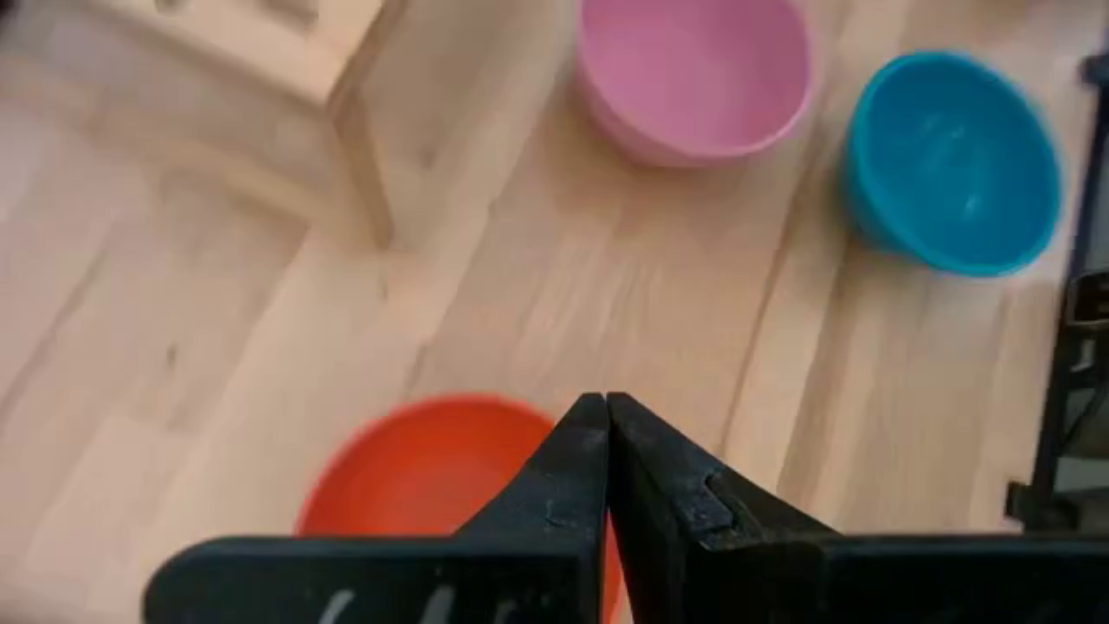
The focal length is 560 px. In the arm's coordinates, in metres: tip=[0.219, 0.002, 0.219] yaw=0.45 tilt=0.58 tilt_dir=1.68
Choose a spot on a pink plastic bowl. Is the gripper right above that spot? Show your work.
Pink plastic bowl: at (695, 63)
Spot straight below the gripper: (499, 425)
Offset right in the picture ≈ 0.128 m
Offset up in the picture ≈ 0.239 m
Picture right, in the arm's axes = (cos(yaw), sin(yaw)) = (cos(0.45), sin(0.45)) = (0.900, 0.435)
Picture up, in the arm's axes = (-sin(yaw), cos(yaw)) = (-0.435, 0.900)
Move = offset right · picture right + offset up · picture up = 0.128 · (0.900, 0.435) + 0.239 · (-0.435, 0.900) = (0.011, 0.271) m
Target = tip + move = (0.219, 0.002) + (0.011, 0.271) = (0.230, 0.273) m
Length of the move = √(0.011² + 0.271²) = 0.271 m
Lined up (within 0.02 m)? 0.271 ≥ 0.02, so no
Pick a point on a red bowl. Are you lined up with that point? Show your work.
Red bowl: at (447, 448)
Spot straight below the gripper: (499, 425)
Offset right in the picture ≈ -0.027 m
Offset up in the picture ≈ -0.012 m
Picture right, in the arm's axes = (cos(yaw), sin(yaw)) = (cos(0.45), sin(0.45)) = (0.900, 0.435)
Picture up, in the arm's axes = (-sin(yaw), cos(yaw)) = (-0.435, 0.900)
Move = offset right · picture right + offset up · picture up = -0.027 · (0.900, 0.435) + (-0.012) · (-0.435, 0.900) = (-0.019, -0.023) m
Target = tip + move = (0.219, 0.002) + (-0.019, -0.023) = (0.200, -0.021) m
Length of the move = √((-0.019)² + (-0.023)²) = 0.030 m
Lined up (within 0.02 m)? 0.030 ≥ 0.02, so no
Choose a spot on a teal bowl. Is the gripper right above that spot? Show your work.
Teal bowl: at (953, 163)
Spot straight below the gripper: (499, 425)
Offset right in the picture ≈ 0.315 m
Offset up in the picture ≈ 0.179 m
Picture right, in the arm's axes = (cos(yaw), sin(yaw)) = (cos(0.45), sin(0.45)) = (0.900, 0.435)
Picture up, in the arm's axes = (-sin(yaw), cos(yaw)) = (-0.435, 0.900)
Move = offset right · picture right + offset up · picture up = 0.315 · (0.900, 0.435) + 0.179 · (-0.435, 0.900) = (0.206, 0.298) m
Target = tip + move = (0.219, 0.002) + (0.206, 0.298) = (0.425, 0.300) m
Length of the move = √(0.206² + 0.298²) = 0.362 m
Lined up (within 0.02 m)? 0.362 ≥ 0.02, so no
